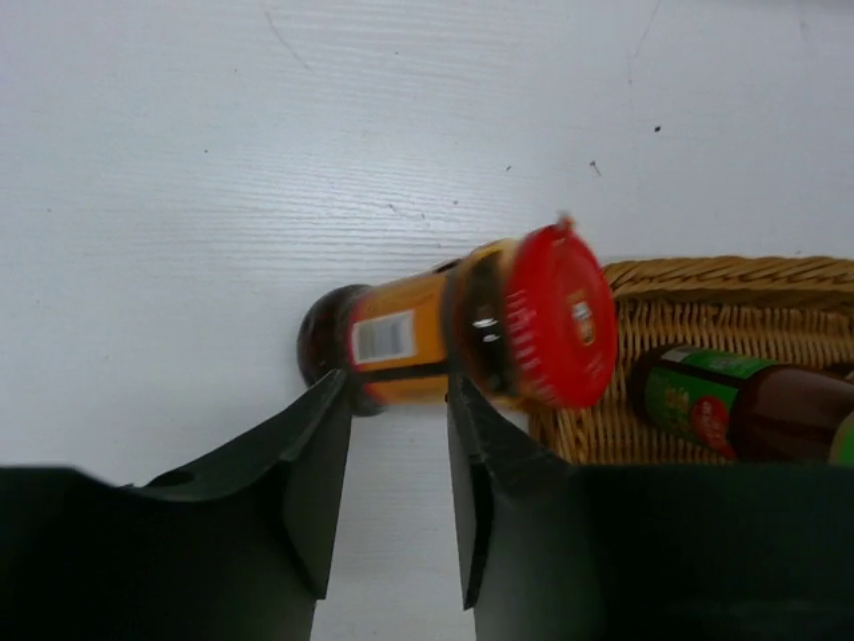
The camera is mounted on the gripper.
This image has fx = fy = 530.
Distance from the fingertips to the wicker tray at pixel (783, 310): 29.8cm.
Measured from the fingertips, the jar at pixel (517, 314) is 4.0cm away.
